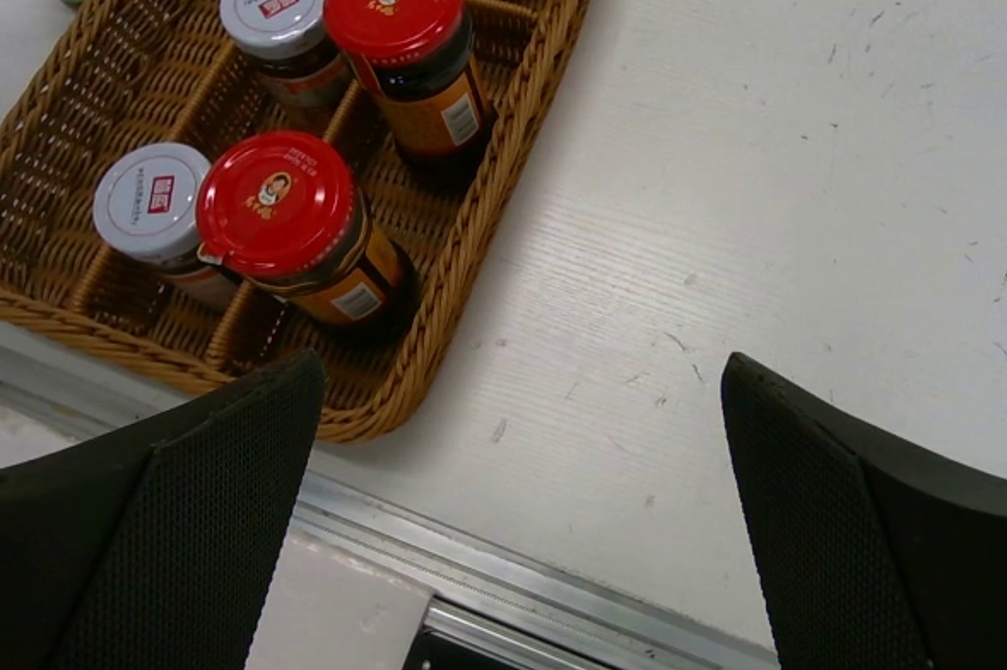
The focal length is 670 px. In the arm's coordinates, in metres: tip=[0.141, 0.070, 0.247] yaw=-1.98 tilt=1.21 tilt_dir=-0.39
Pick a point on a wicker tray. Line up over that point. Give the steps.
Wicker tray: at (146, 69)
Where the gripper would land: (561, 458)
Error right in the image ~ -0.285 m
Error up in the image ~ 0.257 m
Image right, in the arm's axes = (cos(yaw), sin(yaw)) = (cos(-1.98), sin(-1.98)) = (-0.398, -0.917)
Image up, in the arm's axes = (-sin(yaw), cos(yaw)) = (0.917, -0.398)
Move = error right * image right + error up * image up = -0.285 * (-0.398, -0.917) + 0.257 * (0.917, -0.398) = (0.349, 0.159) m
New position = tip + move = (0.141, 0.070) + (0.349, 0.159) = (0.490, 0.229) m
Distance to move = sqrt(0.349**2 + 0.159**2) = 0.384 m
Lined up to begin with (within 0.02 m)? 0.384 >= 0.02, so no
